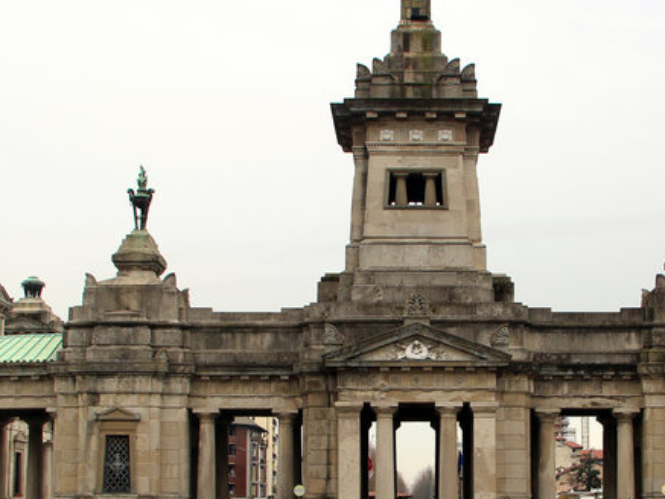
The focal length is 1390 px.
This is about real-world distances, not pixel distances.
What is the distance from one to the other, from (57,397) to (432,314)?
1716 cm

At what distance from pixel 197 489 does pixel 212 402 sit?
4434 mm

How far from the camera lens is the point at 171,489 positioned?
60.6m

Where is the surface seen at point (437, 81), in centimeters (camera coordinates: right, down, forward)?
(471, -753, 6215)

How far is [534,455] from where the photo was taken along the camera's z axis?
203 ft

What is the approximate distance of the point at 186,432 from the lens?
6123 centimetres

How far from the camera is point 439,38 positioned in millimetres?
63221

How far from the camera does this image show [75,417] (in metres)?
61.3

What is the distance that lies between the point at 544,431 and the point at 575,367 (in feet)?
10.6

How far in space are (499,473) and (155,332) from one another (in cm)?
1626

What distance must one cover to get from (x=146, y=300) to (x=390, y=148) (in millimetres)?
12654

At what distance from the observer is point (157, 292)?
202 feet

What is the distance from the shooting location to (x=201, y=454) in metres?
61.4

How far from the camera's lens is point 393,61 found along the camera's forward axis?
62.8 meters

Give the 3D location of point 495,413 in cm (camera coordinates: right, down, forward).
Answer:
(667, 671, 5651)

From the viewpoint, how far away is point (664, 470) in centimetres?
5883

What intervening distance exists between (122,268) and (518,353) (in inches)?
725

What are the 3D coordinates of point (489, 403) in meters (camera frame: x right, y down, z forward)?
(6.42, 6.33, 56.50)
